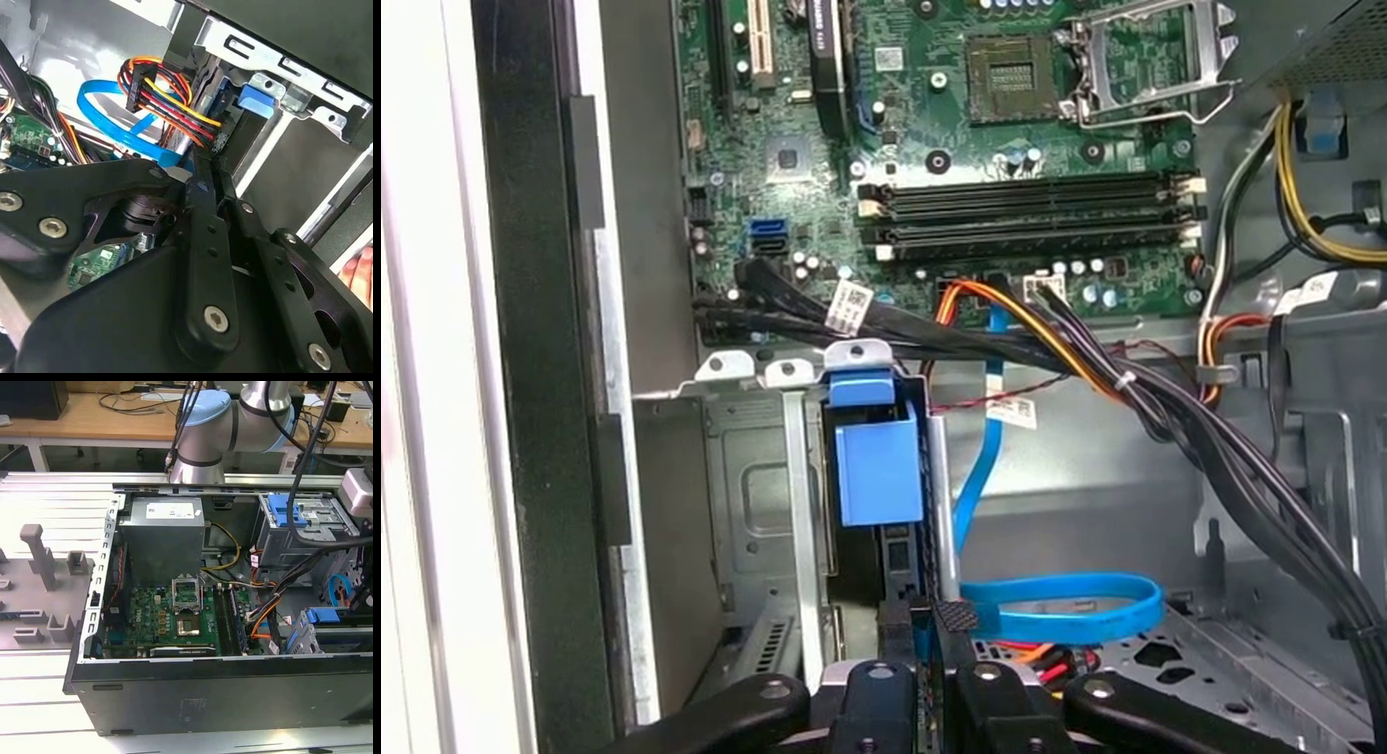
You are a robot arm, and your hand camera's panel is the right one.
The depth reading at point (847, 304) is 234 mm.
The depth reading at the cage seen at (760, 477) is 318 mm.
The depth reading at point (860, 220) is 303 mm.
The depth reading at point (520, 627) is 147 mm.
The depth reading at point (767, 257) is 301 mm.
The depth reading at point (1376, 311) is 201 mm.
